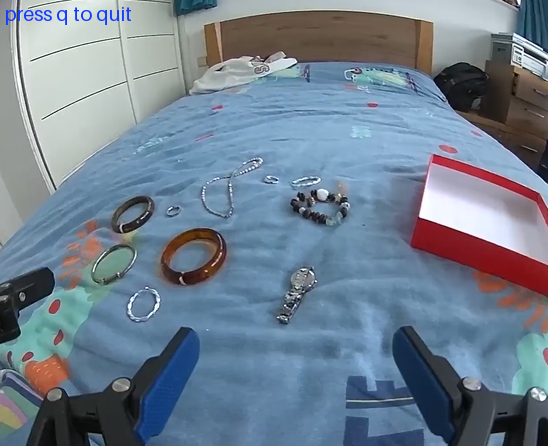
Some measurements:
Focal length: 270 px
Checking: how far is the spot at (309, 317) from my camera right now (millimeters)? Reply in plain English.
In this image, the depth of the spot at (309, 317) is roughly 202 millimeters.
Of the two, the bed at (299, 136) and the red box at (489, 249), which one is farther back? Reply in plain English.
Comparing the bed at (299, 136) with the red box at (489, 249), the object at greater depth is the bed.
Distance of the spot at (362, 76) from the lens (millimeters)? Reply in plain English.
The z-distance from the camera to the spot at (362, 76) is 1180 millimeters.
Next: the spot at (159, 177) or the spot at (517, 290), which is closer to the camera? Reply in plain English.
In the comparison between the spot at (159, 177) and the spot at (517, 290), the closer to the camera is the spot at (517, 290).
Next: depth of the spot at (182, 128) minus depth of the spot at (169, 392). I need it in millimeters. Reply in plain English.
Relative to the camera, the spot at (182, 128) is deeper than the spot at (169, 392) by 633 millimeters.
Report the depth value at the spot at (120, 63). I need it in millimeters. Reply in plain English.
Measured from the camera, the spot at (120, 63) is 1145 millimeters away.
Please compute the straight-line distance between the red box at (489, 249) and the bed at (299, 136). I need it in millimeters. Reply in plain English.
Going straight from the red box at (489, 249) to the bed at (299, 136) covers 417 millimeters.
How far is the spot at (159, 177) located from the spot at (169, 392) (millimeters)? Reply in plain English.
From the spot at (159, 177) to the spot at (169, 392) it is 434 millimeters.
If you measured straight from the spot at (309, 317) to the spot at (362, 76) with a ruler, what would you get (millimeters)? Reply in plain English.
The real-world distance between the spot at (309, 317) and the spot at (362, 76) is approximately 1357 millimeters.
